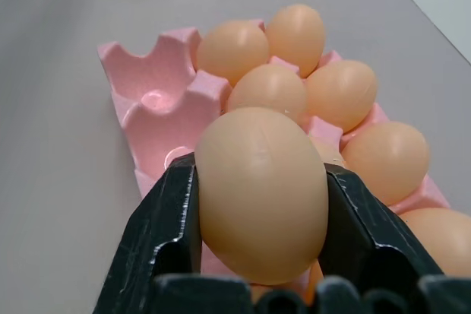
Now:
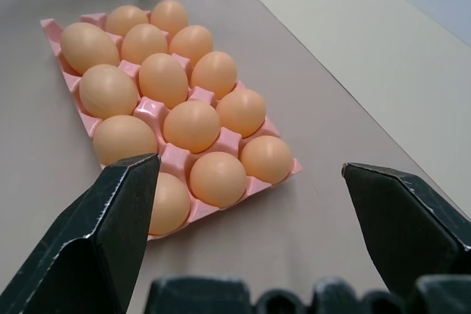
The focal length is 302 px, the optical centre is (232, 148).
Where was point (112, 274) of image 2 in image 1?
on the gripper
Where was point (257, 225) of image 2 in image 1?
out of view
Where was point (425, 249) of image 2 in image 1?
on the gripper
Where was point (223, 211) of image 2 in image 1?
out of view
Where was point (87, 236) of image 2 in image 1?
on the gripper
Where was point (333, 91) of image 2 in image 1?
out of view
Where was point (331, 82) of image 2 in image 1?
out of view
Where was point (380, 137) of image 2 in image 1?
out of view
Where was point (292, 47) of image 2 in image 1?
[463, 61]
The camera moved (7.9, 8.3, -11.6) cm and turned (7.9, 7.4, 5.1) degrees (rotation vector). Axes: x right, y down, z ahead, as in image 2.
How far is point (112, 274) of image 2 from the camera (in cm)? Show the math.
In image 1: it moves with the camera, so can't triangulate
Depth ≈ 6.2 cm
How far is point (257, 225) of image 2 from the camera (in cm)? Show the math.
In image 1: out of view, so can't triangulate
Depth ≈ 22.5 cm
